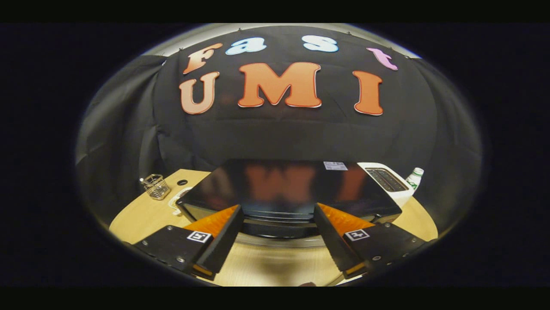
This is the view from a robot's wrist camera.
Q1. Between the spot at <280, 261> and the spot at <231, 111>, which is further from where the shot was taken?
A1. The spot at <231, 111>

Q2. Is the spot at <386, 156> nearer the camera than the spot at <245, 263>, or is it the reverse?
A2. The spot at <245, 263>

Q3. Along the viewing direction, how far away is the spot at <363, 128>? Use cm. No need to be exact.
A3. 63 centimeters

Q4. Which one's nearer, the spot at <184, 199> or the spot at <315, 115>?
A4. The spot at <184, 199>

